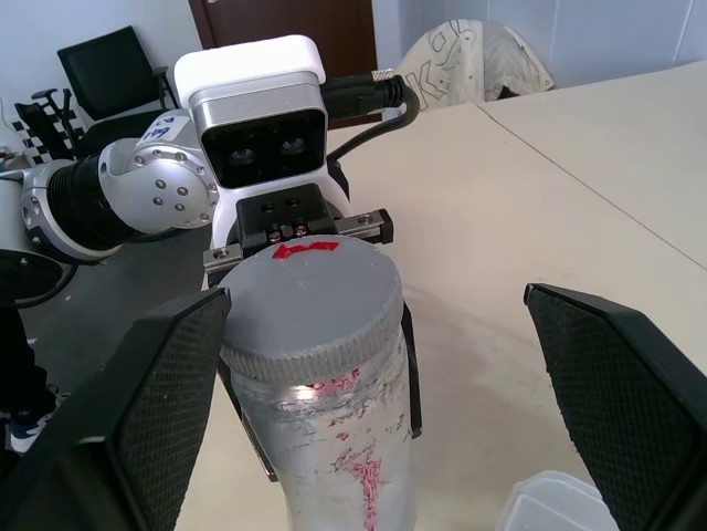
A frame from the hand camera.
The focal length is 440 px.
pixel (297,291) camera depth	10.7 centimetres.
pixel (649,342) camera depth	6.7 centimetres.
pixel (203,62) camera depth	13.5 centimetres.
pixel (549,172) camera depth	48.7 centimetres.
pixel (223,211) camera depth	18.6 centimetres.
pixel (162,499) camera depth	6.6 centimetres.
